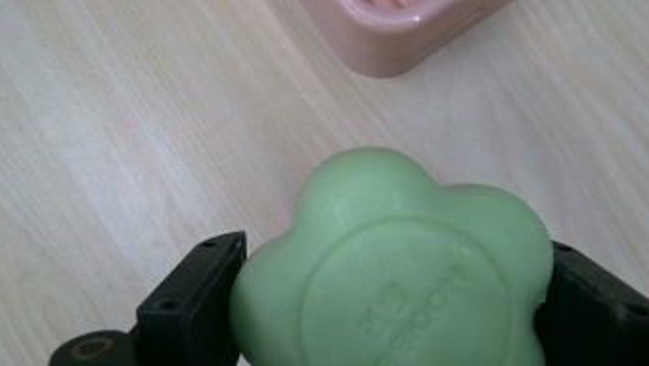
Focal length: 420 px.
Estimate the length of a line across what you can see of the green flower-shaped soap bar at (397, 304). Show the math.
Real span ≈ 5.6 cm
Edges: (232, 294), (532, 313)
Span in pixels = sqrt((532 - 232)^2 + (313 - 294)^2) = 301 px
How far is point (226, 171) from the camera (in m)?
0.162
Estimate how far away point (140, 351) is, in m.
0.066
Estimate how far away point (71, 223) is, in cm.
16.1
